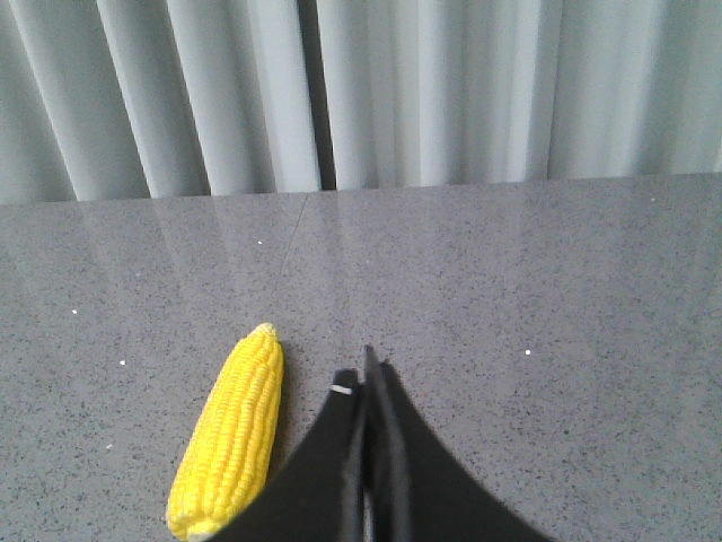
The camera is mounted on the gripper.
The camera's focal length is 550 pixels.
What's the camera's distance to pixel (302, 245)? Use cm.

approximately 62.4 cm

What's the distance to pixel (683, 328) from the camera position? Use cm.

approximately 45.6 cm

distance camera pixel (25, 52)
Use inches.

approximately 27.5 in

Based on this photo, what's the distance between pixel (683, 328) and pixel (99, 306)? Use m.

approximately 0.525 m

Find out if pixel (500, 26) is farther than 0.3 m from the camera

yes

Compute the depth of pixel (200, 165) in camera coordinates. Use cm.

approximately 77.5 cm

